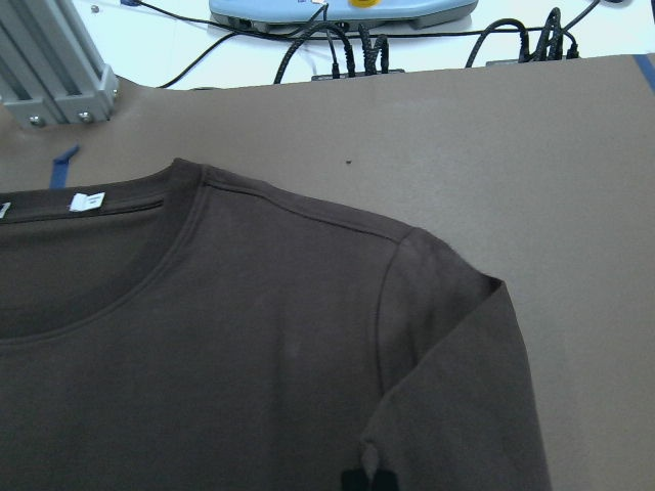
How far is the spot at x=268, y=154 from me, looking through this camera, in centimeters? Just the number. 30.7
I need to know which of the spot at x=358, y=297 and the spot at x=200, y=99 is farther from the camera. spot at x=200, y=99
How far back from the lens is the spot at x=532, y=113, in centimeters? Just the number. 31.7
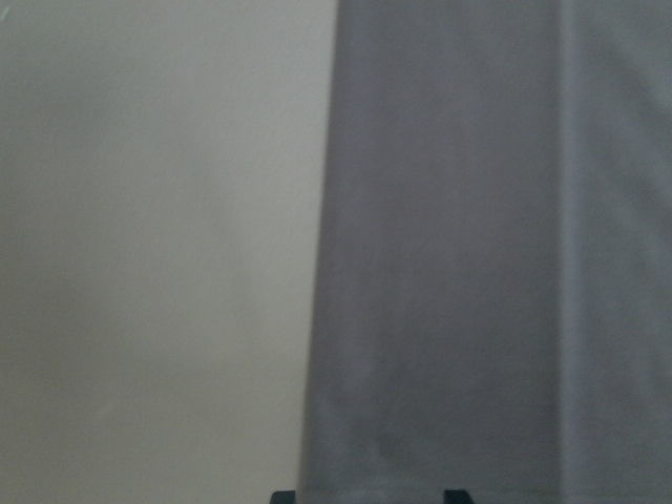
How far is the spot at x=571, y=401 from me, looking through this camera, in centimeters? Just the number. 19.4
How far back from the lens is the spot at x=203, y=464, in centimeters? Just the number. 17.5
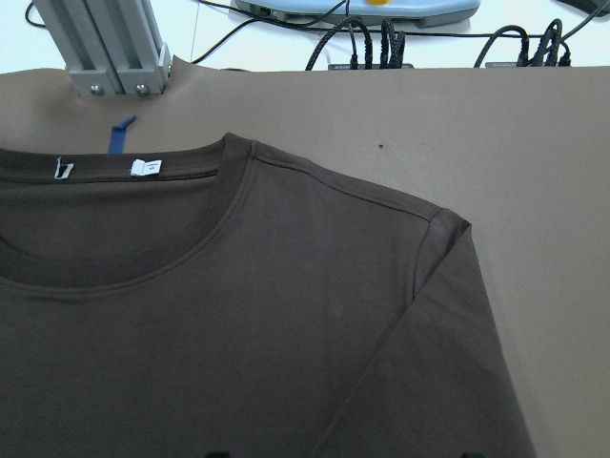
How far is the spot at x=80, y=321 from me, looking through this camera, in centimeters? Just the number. 24.5
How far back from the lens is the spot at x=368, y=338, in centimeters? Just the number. 24.4
